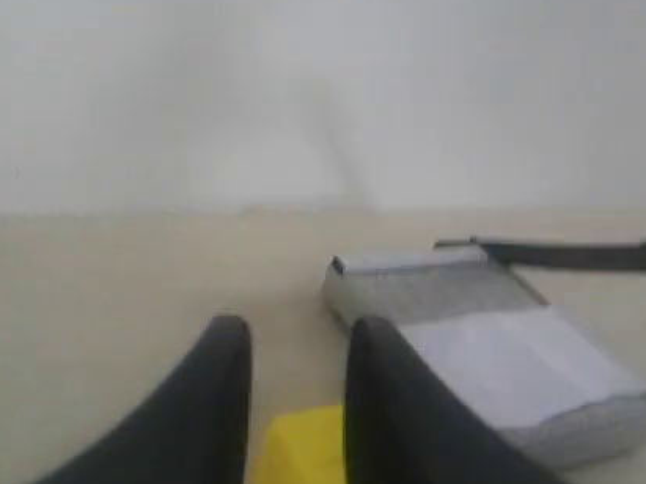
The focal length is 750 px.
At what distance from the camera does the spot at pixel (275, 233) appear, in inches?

About 29.7 in

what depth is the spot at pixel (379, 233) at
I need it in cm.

About 80.7 cm

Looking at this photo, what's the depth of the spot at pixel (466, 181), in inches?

About 34.6 in

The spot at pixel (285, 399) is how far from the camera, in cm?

About 55.5 cm

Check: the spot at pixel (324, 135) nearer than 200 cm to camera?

Yep

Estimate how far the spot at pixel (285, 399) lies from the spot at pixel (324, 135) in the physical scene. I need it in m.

About 0.297 m

